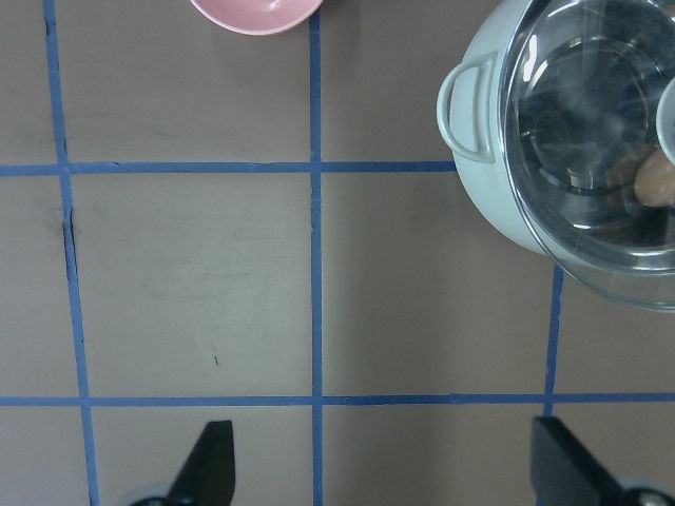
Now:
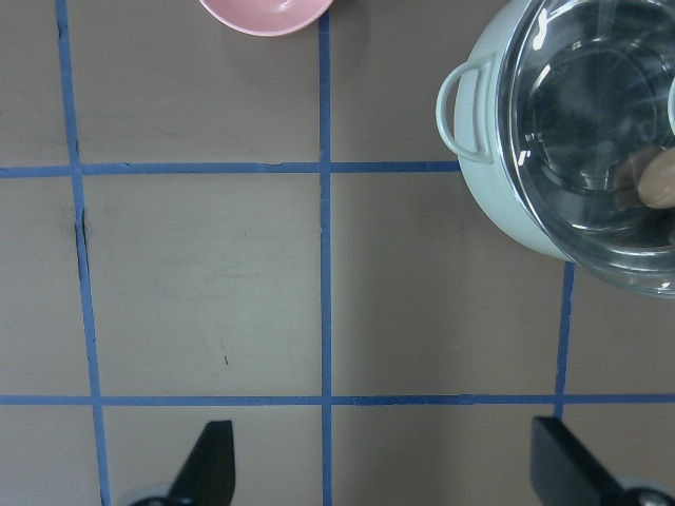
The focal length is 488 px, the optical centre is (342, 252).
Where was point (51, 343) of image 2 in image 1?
[38, 343]
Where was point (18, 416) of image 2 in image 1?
[5, 418]
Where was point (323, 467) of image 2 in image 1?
[314, 467]
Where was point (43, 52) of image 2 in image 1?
[31, 49]
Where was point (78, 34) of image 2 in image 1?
[66, 31]
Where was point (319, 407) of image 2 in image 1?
[309, 407]
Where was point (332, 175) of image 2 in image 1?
[323, 175]
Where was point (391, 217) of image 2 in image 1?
[382, 217]
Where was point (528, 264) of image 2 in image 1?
[519, 263]
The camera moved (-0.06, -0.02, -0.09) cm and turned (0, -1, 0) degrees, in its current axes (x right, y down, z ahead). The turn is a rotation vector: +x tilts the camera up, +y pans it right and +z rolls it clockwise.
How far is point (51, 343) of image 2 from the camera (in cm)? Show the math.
Match in image 1: (38, 343)
Lens distortion: small
With the camera's turn undone = (38, 343) rotated by (0, 1, 0) degrees = (50, 342)
Disparity in x = 50 - 51 = -1 px, too small to triangulate
Depth ≈ 49.7 cm
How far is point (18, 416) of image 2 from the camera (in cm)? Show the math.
Match in image 1: (5, 418)
Lens distortion: small
With the camera's turn undone = (5, 418) rotated by (0, 1, 0) degrees = (17, 416)
Disparity in x = 17 - 18 = -1 px, too small to triangulate
Depth ≈ 51.1 cm
